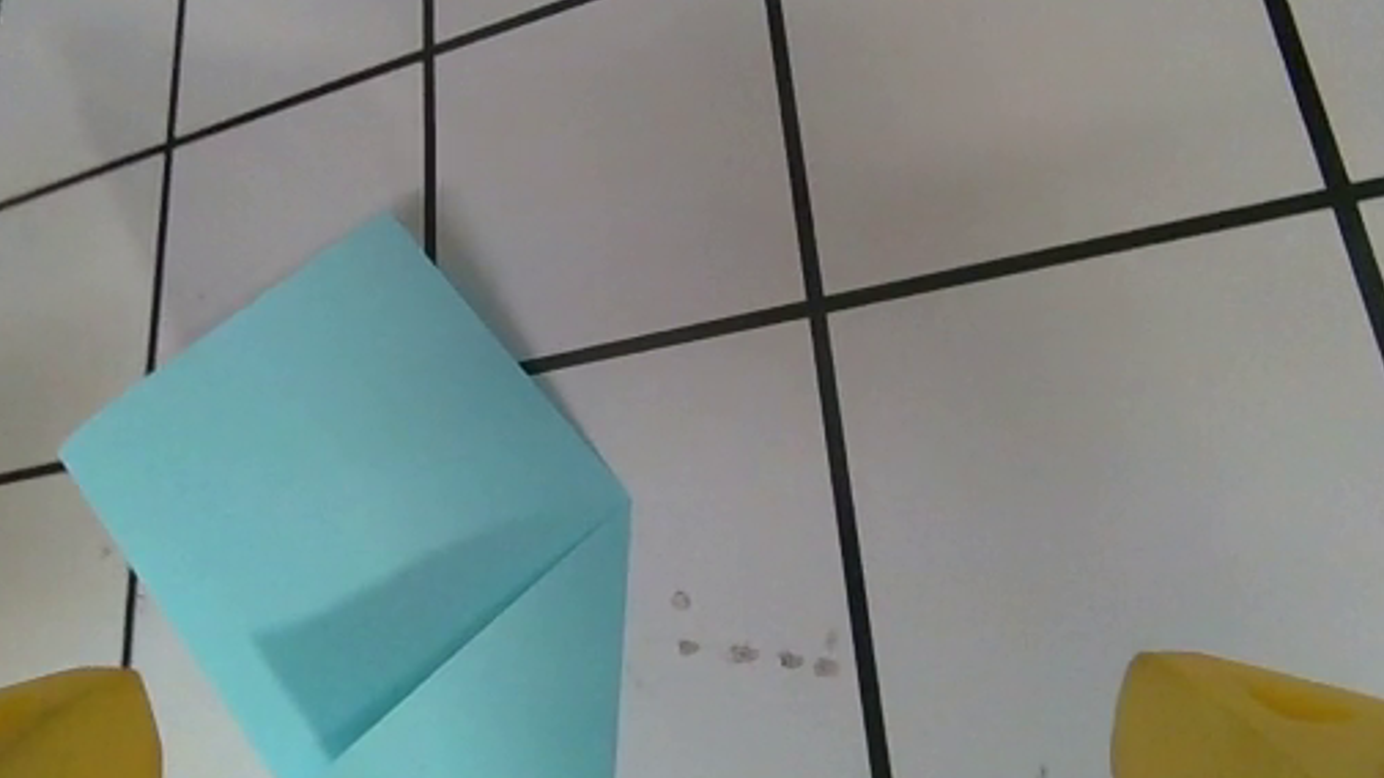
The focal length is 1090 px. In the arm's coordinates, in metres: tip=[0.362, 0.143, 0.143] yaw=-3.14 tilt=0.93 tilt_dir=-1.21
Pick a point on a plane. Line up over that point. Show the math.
Plane: at (374, 560)
Spot straight below the gripper: (923, 735)
Offset right in the image ≈ -0.114 m
Offset up in the image ≈ 0.039 m
Image right, in the arm's axes = (cos(yaw), sin(yaw)) = (cos(-3.14), sin(-3.14)) = (-1.000, -0.002)
Image up, in the arm's axes = (-sin(yaw), cos(yaw)) = (0.002, -1.000)
Move = offset right × image right + offset up × image up = -0.114 × (-1.000, -0.002) + 0.039 × (0.002, -1.000) = (0.114, -0.039) m
New position = tip + move = (0.362, 0.143) + (0.114, -0.039) = (0.476, 0.104) m
Distance to move = √(0.114² + (-0.039)²) = 0.120 m
Already lined up (within 0.02 m)? 0.120 ≥ 0.02, so no
